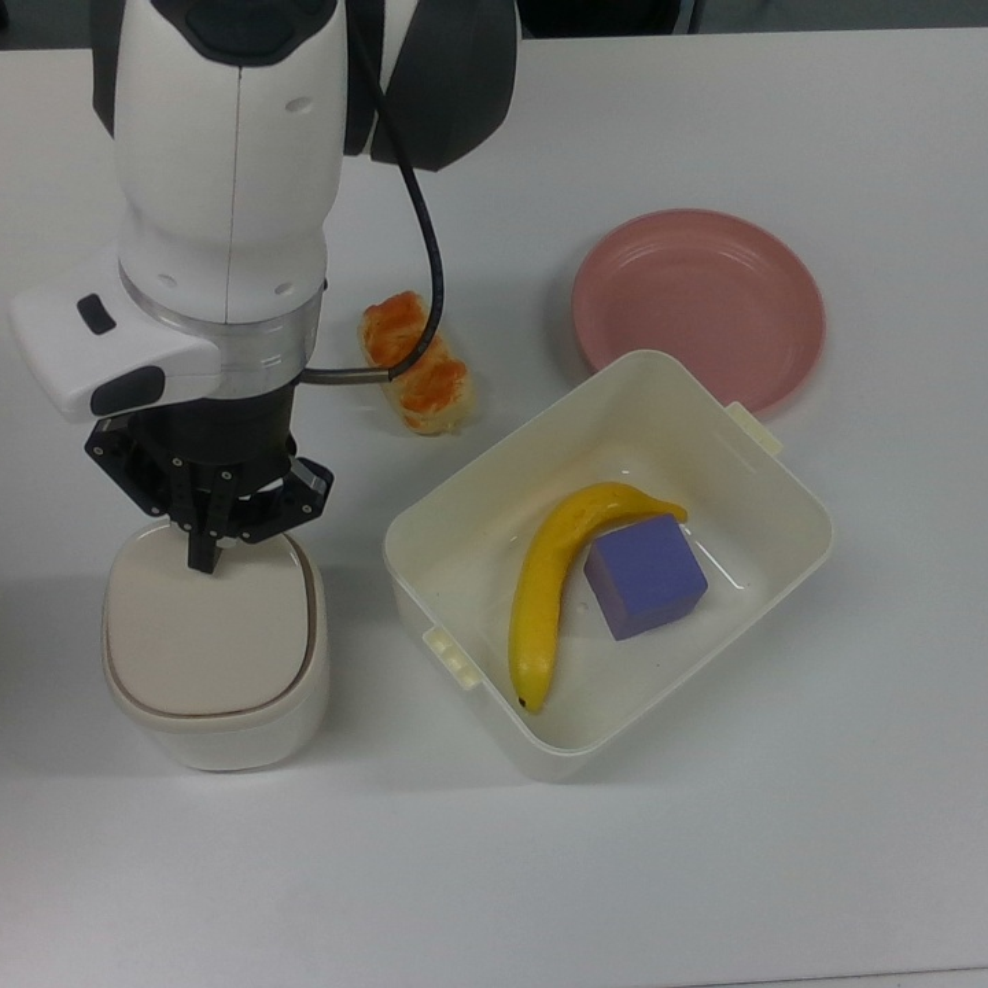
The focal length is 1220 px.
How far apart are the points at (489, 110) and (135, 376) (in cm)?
19.1
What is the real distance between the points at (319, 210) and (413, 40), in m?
0.091
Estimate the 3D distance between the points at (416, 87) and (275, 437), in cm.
17.4
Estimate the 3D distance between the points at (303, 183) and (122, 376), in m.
0.112
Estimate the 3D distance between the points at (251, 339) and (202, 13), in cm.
13.6
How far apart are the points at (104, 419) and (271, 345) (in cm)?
7.5
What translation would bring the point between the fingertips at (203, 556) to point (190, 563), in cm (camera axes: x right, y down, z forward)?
-0.5, 0.3, -1.2
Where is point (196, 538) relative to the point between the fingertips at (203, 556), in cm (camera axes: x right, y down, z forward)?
0.3, -1.1, -3.2
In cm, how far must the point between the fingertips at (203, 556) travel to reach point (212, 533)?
4.6
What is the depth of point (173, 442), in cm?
56.7
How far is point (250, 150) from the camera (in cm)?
42.8
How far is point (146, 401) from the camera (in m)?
0.512
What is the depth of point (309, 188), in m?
0.454
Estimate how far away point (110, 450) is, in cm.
62.3
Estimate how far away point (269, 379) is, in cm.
53.0
